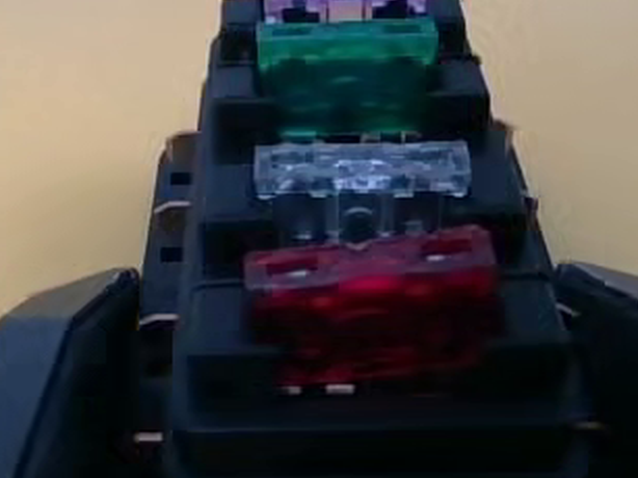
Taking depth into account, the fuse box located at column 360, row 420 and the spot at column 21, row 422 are 1 inch apart.
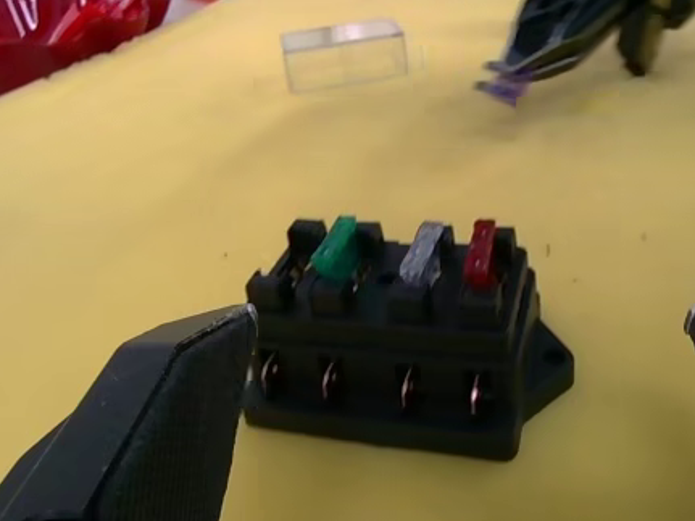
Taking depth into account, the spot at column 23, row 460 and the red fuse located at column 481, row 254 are 4 inches apart.
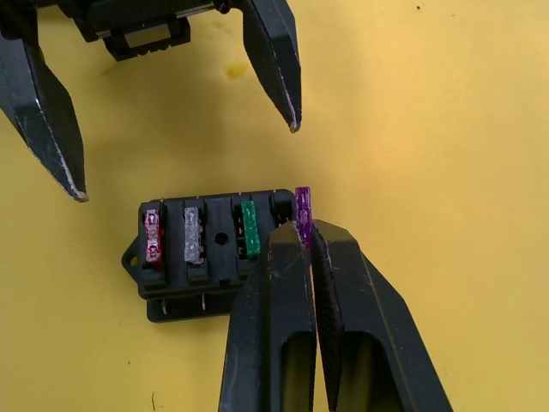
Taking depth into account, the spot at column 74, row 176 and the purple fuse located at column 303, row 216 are 3 inches apart.
